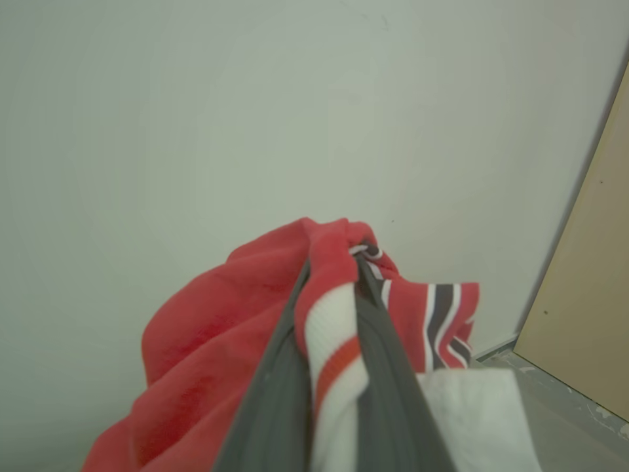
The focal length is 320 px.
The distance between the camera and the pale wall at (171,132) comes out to 37.1 cm.
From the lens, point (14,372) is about 34.8 cm away.
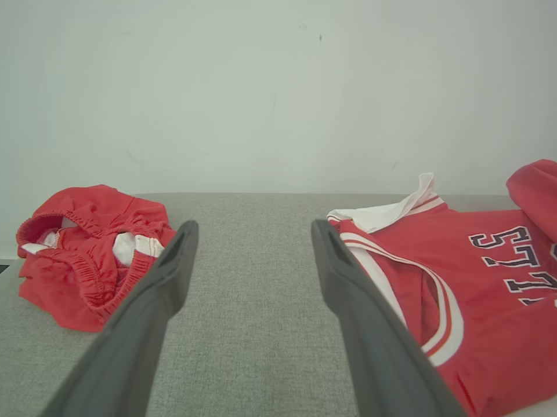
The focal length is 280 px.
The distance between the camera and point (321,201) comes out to 44.2 cm.
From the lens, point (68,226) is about 29.0 cm away.
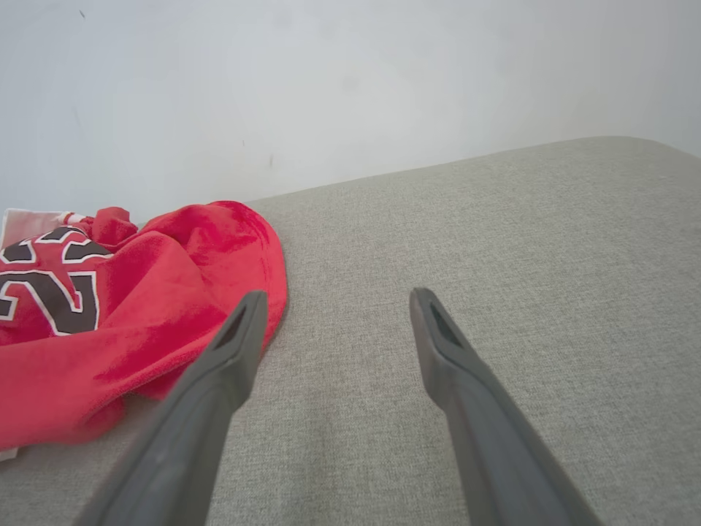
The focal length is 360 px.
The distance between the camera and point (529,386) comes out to 15.9 cm.
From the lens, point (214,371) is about 7.8 cm away.
